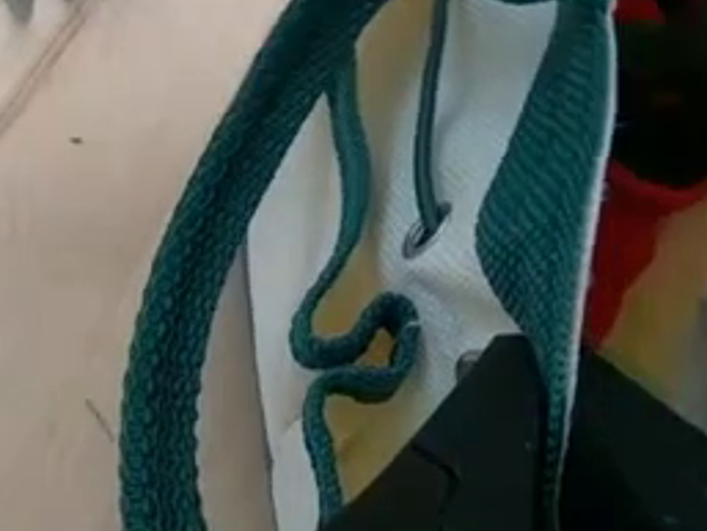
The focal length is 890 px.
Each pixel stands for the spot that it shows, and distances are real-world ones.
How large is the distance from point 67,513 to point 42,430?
0.020m

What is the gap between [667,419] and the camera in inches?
3.08

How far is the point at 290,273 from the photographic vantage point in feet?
0.776

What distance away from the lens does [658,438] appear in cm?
7.4

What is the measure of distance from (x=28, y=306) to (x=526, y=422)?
6.92 inches

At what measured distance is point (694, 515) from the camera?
62 millimetres

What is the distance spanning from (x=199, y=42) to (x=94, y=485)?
0.136 m

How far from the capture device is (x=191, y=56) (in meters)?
0.275

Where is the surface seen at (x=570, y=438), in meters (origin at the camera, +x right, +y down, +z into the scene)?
(0.020, 0.016, 0.083)

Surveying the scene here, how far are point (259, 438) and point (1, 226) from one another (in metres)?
0.084

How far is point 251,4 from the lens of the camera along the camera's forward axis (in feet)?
0.954

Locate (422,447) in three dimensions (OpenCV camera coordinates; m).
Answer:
(0.006, 0.015, 0.075)

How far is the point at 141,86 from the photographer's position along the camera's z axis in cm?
26.5

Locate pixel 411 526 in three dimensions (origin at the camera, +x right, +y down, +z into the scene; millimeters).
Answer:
(4, 18, 62)

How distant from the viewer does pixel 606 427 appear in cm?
7.8

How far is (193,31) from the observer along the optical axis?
27.9cm
